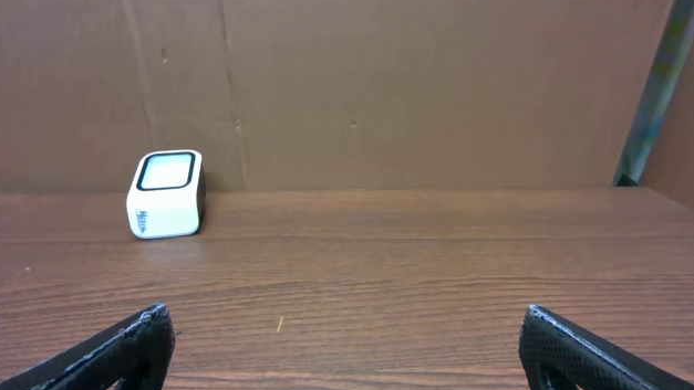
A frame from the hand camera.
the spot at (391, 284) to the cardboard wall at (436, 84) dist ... 35 cm
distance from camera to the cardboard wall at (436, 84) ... 58 cm
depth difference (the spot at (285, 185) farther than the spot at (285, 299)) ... 27 cm
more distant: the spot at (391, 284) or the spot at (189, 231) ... the spot at (189, 231)
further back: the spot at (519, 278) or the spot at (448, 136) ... the spot at (448, 136)
